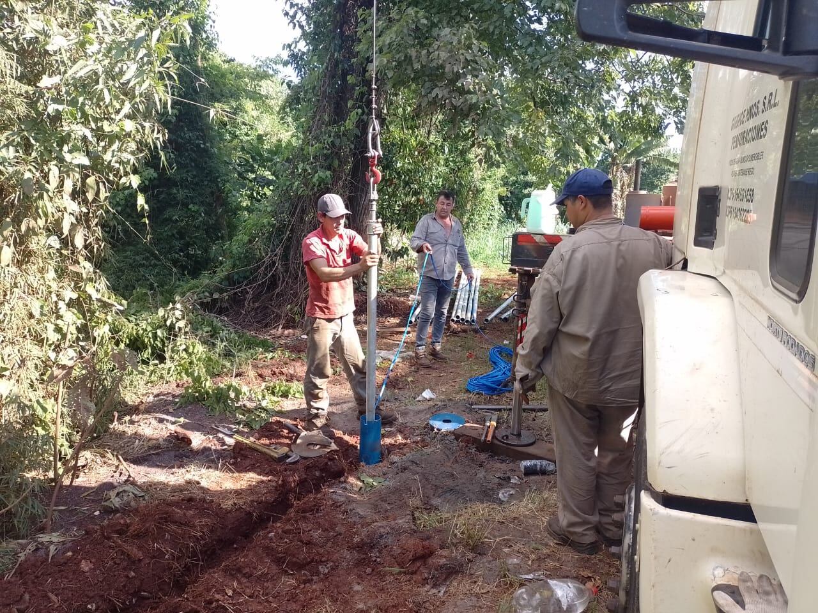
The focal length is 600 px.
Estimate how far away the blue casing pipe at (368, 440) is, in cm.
466.8
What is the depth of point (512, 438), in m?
4.824
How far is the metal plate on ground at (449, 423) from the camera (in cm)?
543.8
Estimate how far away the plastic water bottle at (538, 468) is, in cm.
443.8
